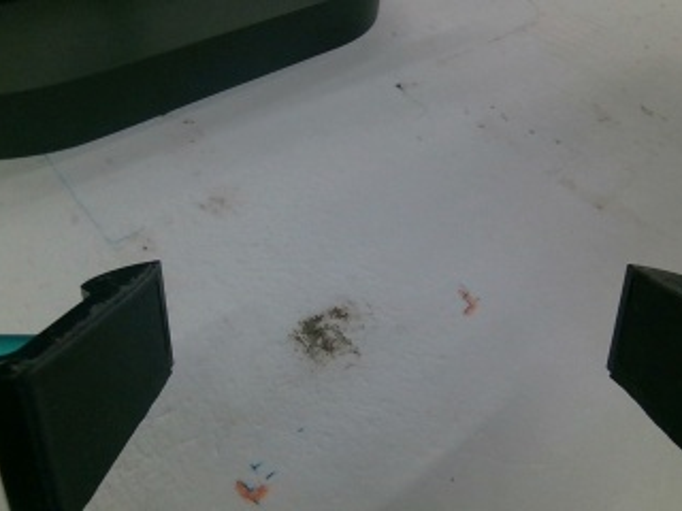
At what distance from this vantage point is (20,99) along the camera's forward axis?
0.178 m

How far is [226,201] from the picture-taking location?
0.636 ft

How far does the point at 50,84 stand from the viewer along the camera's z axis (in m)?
0.180

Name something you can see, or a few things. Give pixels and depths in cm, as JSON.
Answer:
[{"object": "white sheet", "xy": [403, 192], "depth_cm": 20.7}]

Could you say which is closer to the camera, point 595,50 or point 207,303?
point 207,303

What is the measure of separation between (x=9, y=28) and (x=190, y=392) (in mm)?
238

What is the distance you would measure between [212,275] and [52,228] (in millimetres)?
66

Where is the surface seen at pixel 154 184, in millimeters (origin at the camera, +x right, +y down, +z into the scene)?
(-79, -30, 196)

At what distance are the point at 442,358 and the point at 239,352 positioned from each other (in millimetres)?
70

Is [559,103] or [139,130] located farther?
[559,103]

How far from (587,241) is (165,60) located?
0.202m

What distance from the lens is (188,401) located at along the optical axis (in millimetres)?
144

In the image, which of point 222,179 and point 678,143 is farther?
point 678,143

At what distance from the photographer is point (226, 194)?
0.196 metres

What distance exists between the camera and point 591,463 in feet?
0.475

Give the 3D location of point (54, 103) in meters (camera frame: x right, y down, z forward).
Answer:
(-0.116, -0.061, 0.186)

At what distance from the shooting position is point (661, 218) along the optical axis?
21.5 cm

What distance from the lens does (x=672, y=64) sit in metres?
0.304
